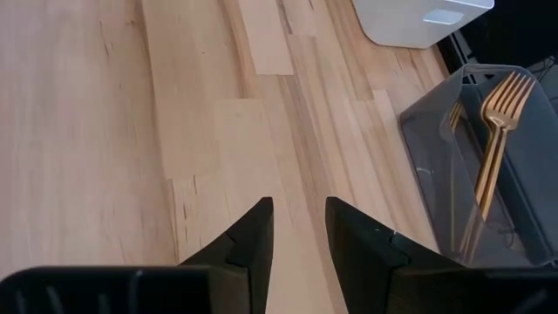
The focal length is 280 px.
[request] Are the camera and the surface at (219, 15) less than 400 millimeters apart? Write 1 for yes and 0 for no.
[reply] 1
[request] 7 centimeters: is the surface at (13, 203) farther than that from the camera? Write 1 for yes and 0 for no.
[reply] 1
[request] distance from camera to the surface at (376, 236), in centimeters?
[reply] 7.3 centimeters.
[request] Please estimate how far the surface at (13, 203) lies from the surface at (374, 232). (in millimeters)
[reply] 211 millimeters.
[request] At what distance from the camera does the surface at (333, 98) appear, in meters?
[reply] 0.299 meters.
